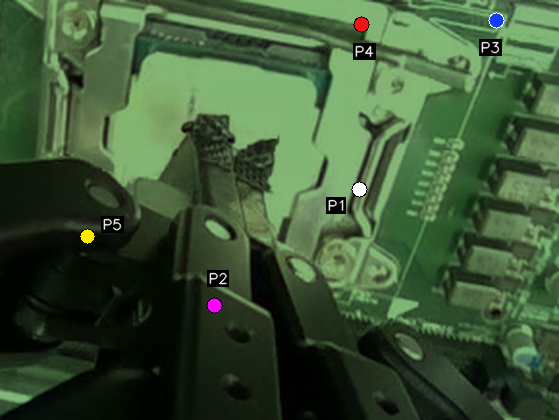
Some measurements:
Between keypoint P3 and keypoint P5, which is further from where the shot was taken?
keypoint P3
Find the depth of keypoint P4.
about 166 millimeters
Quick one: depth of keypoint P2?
about 95 millimeters
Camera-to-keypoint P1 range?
about 183 millimeters
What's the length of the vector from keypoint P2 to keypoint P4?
about 91 millimeters
